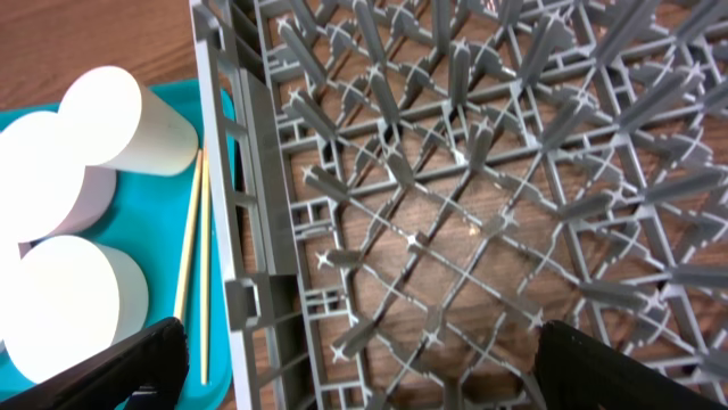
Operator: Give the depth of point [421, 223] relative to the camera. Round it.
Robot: The camera is 29 centimeters from point [421, 223].
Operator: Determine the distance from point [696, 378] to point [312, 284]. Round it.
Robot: It's about 26 centimeters.
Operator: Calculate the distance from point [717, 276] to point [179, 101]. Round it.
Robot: It comes to 43 centimeters.
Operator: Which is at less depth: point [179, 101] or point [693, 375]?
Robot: point [693, 375]
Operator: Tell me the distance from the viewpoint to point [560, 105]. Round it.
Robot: That's 28 centimeters.
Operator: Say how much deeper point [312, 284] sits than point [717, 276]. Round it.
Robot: The gap is 10 centimeters.
